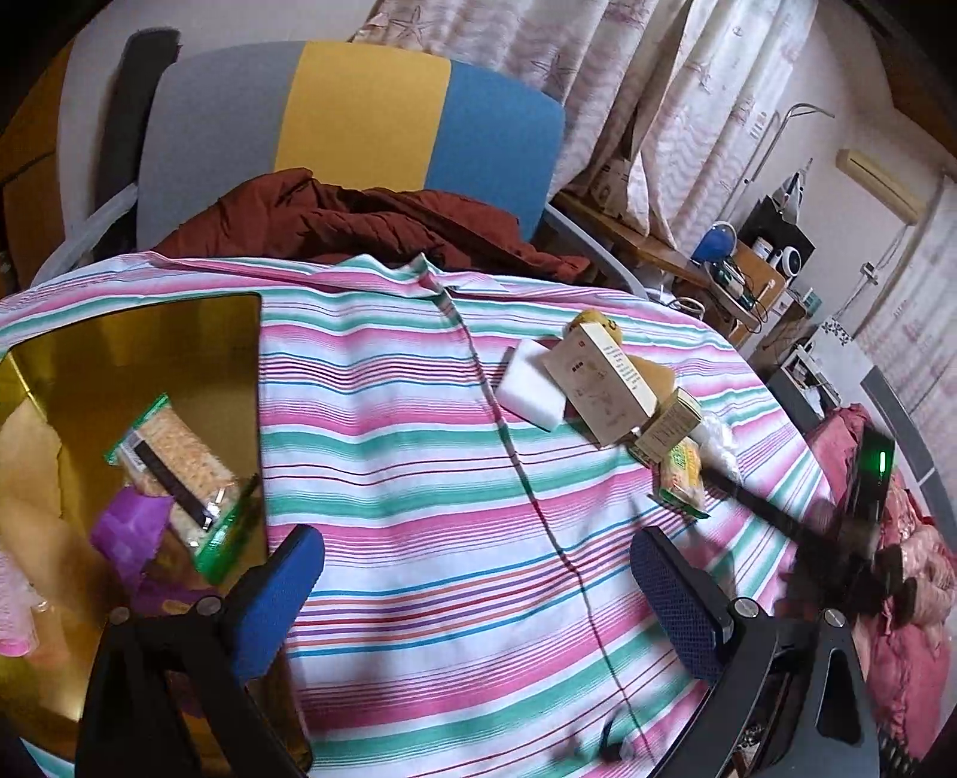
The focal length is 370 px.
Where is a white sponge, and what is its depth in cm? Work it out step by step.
Location: (530, 392)
Endpoints: (505, 368), (565, 398)
Span in the image = sqrt((565 - 505)^2 + (398 - 368)^2) = 67 px
Actual span ≈ 5.7 cm
Depth = focal length * actual span / span in the image = 370 * 5.7 / 67 = 31.5 cm
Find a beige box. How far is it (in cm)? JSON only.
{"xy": [605, 383], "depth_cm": 28.7}
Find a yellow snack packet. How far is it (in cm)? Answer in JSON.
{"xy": [682, 473], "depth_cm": 29.2}
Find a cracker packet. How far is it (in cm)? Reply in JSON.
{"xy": [180, 461], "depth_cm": 15.3}
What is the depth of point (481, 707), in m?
0.14
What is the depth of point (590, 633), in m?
0.18
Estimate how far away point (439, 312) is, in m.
0.36
